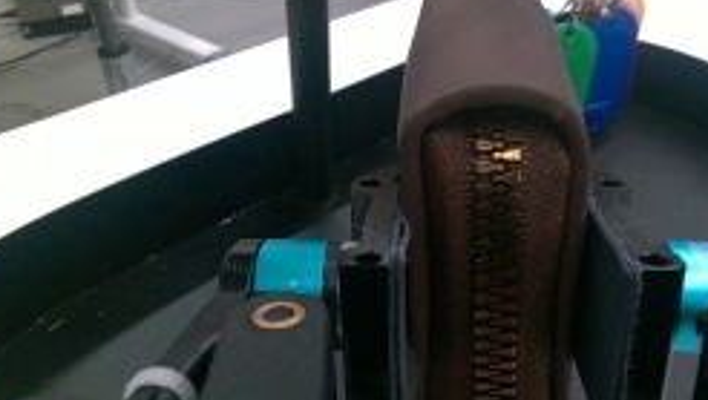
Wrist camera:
Which is further off, the zip at (484, 303) or the surface at (346, 90)? The surface at (346, 90) is the more distant one.
Which sits further from the lens, the surface at (246, 208) or the surface at (479, 228)? Looks like the surface at (246, 208).
Depth of the surface at (602, 113) minus depth of the surface at (623, 214)? It's 5.7 inches deeper.
What distance separates the surface at (436, 292) from the camera? Close to 3.5 inches.
What distance separates the surface at (346, 90) from the zip at (484, 303)? Close to 5.4 inches.
In this photo, does the surface at (441, 263) lie less than 6.7 inches from the point the shot was taken from? Return a boolean. True
